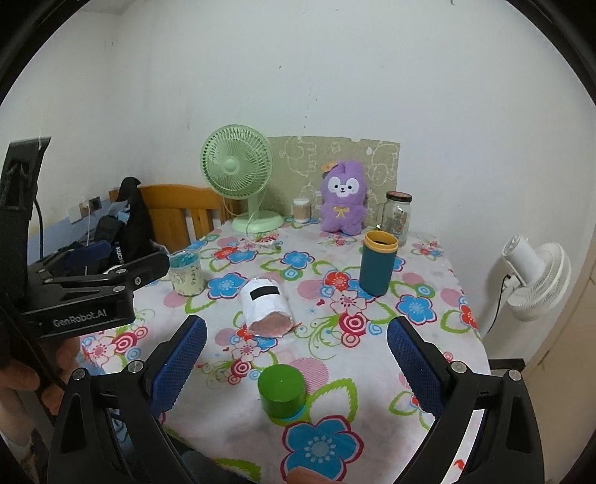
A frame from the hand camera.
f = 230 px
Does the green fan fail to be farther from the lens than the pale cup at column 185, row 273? no
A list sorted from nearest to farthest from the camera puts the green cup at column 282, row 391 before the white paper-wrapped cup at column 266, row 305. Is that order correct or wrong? correct
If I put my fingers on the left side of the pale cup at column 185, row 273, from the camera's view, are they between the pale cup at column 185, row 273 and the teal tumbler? no
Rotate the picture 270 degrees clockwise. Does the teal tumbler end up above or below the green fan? above
